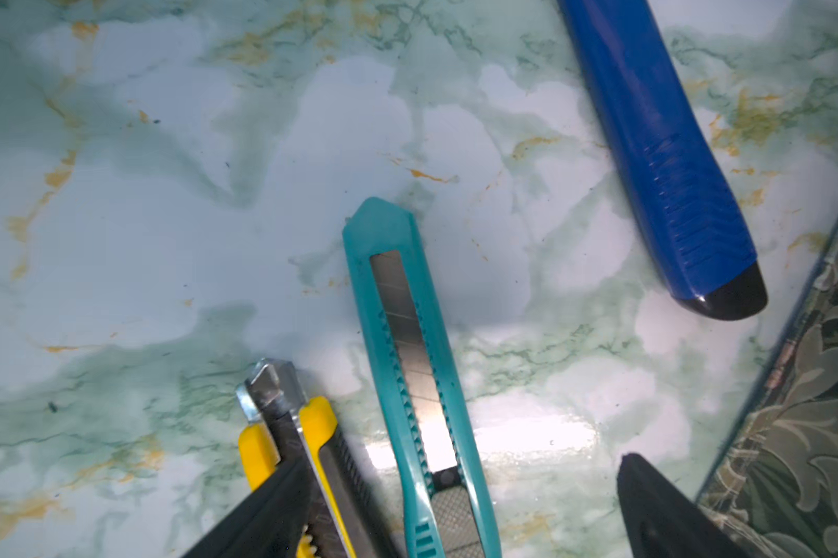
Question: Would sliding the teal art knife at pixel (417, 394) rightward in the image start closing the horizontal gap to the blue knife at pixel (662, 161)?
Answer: yes

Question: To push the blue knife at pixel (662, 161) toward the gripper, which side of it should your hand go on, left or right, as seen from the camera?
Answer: right

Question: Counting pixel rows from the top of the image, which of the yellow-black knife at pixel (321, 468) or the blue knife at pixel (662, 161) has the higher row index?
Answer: the yellow-black knife

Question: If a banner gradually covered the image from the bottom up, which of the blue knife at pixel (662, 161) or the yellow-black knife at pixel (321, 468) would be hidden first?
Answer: the yellow-black knife

